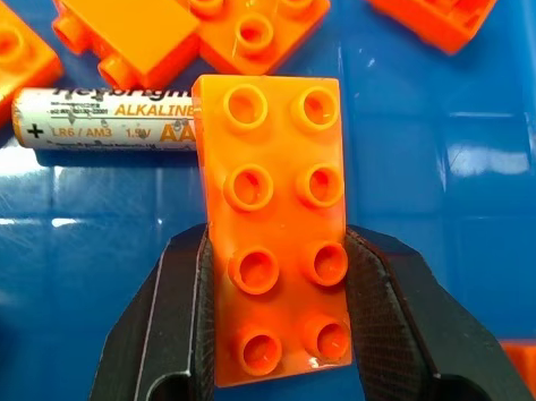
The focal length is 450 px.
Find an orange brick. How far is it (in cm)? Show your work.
Position in the image: (268, 131)
Edge pixels: (265, 78), (284, 375)
Size in pixels = √((284 − 265)² + (375 − 78)²) = 298 px
Real size ≈ 6.0 cm
Distance from the camera = focal length × real size ÷ size in pixels = 450 × 6.0 ÷ 298 = 9.1 cm
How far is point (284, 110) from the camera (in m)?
0.09
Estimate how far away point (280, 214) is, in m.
0.09
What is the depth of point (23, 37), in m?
0.11
